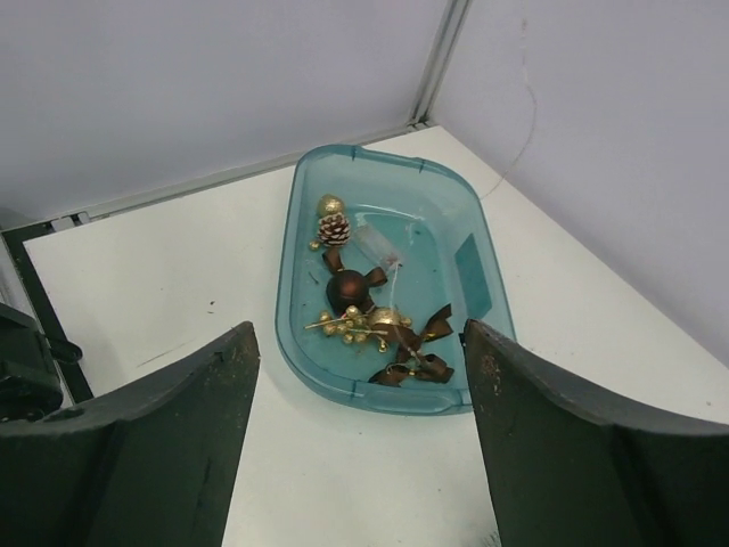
**Question:** In terms of distance from the camera, by what margin does the spot at pixel (x=163, y=98) exceed the spot at pixel (x=262, y=471)? Use a full sentence.
**Answer:** The depth gap between the spot at pixel (x=262, y=471) and the farther spot at pixel (x=163, y=98) is 6.2 inches.

**Question:** How far off is the spot at pixel (x=270, y=392) from whoever took this picture? Use a full sentence.
**Answer:** Relative to the camera, the spot at pixel (x=270, y=392) sits at a depth of 17.9 inches.

**Question:** Is the spot at pixel (x=480, y=347) or the spot at pixel (x=673, y=305) the nearer one? Use a full sentence.
**Answer:** Between the spot at pixel (x=673, y=305) and the spot at pixel (x=480, y=347), the nearer to the camera turns out to be the spot at pixel (x=480, y=347).

**Question:** How far does the spot at pixel (x=638, y=71) lie from the point of view of this shot? Use a full sentence.
**Answer:** The camera is separated from the spot at pixel (x=638, y=71) by 23.6 inches.

**Question:** Not the pixel distance, the real one: how far is the spot at pixel (x=480, y=347) from the spot at pixel (x=673, y=305)? Reply in plain English.
**Answer:** Straight-line distance, the spot at pixel (x=480, y=347) to the spot at pixel (x=673, y=305): 27.4 inches.

**Question:** need distance the spot at pixel (x=270, y=392) to the spot at pixel (x=262, y=471)
Use a full sentence.
**Answer:** The distance from the spot at pixel (x=270, y=392) to the spot at pixel (x=262, y=471) is 3.0 inches.

**Question:** For this image, is the spot at pixel (x=688, y=345) less than 20 inches away from the camera? (yes/no)
**Answer:** No.

**Question:** What distance separates the spot at pixel (x=638, y=71) from the spot at pixel (x=163, y=98)? Use a full sentence.
**Answer:** The vector from the spot at pixel (x=638, y=71) to the spot at pixel (x=163, y=98) has a length of 25.0 inches.

